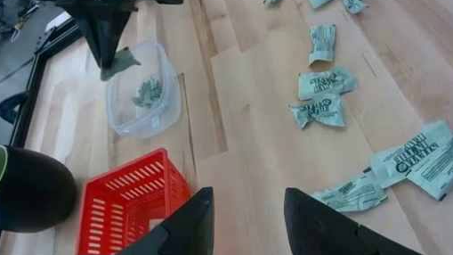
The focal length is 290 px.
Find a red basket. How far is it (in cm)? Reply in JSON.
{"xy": [137, 193], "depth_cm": 33.4}
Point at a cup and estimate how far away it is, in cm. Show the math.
Location: (19, 191)
Endpoints: (8, 230), (28, 150)
Size in the image = √((28 − 8)² + (230 − 150)²) = 82 px
Physical size ≈ 9.8 cm
Distance = focal length × physical size / size in the image = 290 × 9.8 / 82 = 34.7 cm
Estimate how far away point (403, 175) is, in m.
0.224
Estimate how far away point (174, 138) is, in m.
0.367
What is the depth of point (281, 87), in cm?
32.5
